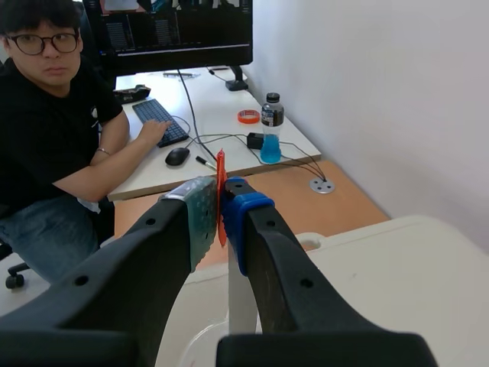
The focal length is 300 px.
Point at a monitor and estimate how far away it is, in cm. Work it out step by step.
Position in the image: (141, 36)
Opposite edges: (93, 38), (252, 38)
Apparent size = 252 - 93 = 159 px
Actual size: about 61.0 cm
Depth = focal length * actual size / apparent size = 300 * 61.0 / 159 = 115.1 cm
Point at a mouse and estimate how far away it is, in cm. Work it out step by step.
Position in the image: (177, 157)
Opposite edges: (167, 156), (188, 156)
Apparent size = 188 - 167 = 21 px
Actual size: about 6.7 cm
Depth = focal length * actual size / apparent size = 300 * 6.7 / 21 = 95.7 cm
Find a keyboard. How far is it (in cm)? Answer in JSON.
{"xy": [150, 110], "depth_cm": 129.4}
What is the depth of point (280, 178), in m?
0.949
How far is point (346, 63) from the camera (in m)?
0.849
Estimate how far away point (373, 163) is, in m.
0.829
